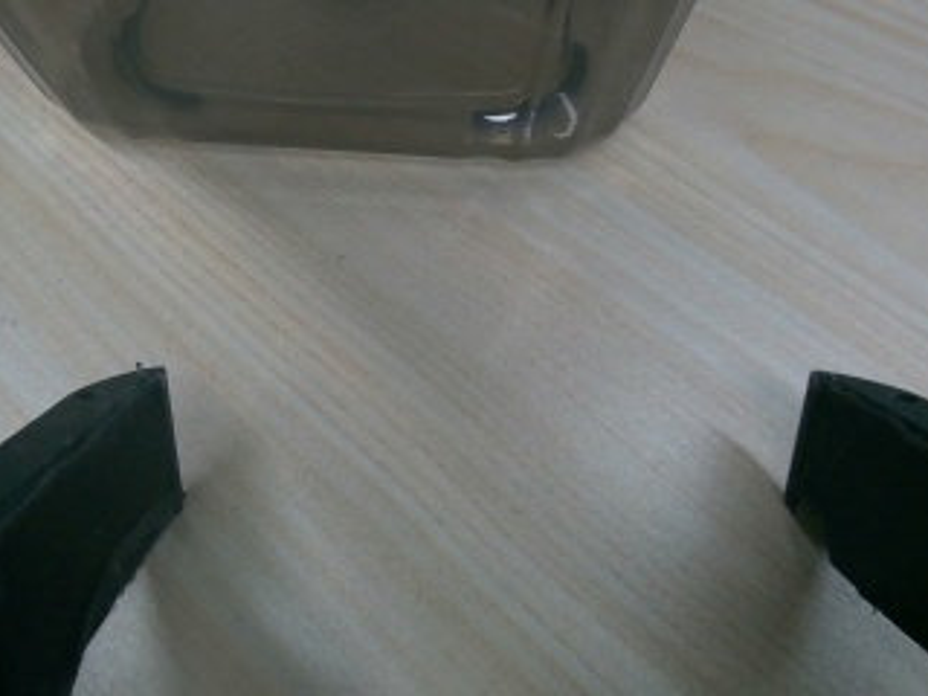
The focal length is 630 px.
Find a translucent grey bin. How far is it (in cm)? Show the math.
Location: (491, 79)
Endpoints: (39, 79), (653, 79)
Apparent size = 653 − 39 = 614 px
Actual size ≈ 13.6 cm
Depth = focal length × actual size ÷ apparent size = 630 × 13.6 ÷ 614 = 14.0 cm
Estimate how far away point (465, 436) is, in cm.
10.3
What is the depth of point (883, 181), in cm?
12.6
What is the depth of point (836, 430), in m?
0.08
